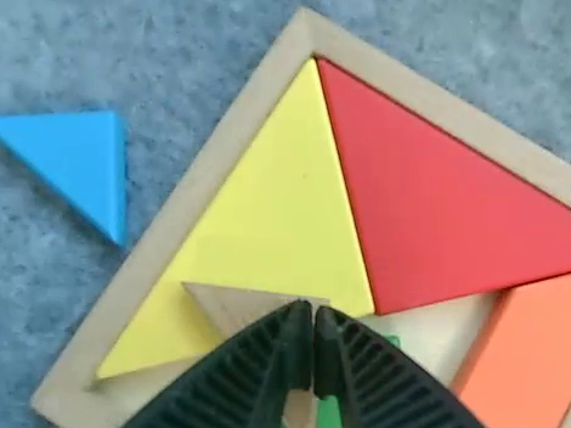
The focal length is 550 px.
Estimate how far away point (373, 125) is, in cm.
14.2
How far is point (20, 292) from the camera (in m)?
0.14
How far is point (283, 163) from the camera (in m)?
0.14
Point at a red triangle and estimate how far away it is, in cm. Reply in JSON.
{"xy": [453, 202], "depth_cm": 13.9}
